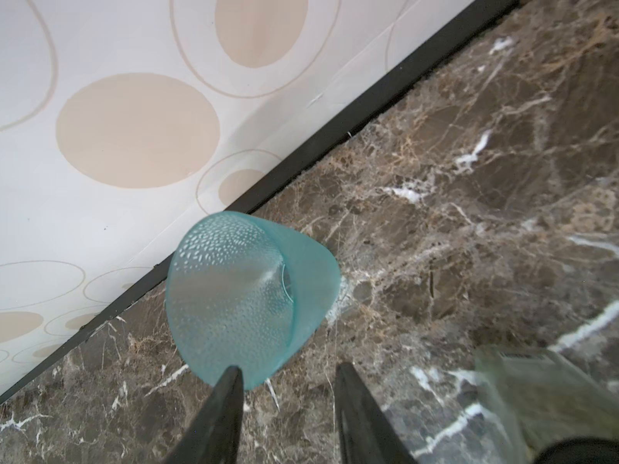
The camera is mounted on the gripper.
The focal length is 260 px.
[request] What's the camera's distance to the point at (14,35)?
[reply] About 10.1 cm
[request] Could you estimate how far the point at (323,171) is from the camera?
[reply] About 22.9 cm
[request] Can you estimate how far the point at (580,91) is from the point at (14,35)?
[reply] About 29.8 cm
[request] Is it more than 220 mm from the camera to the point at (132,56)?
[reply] No
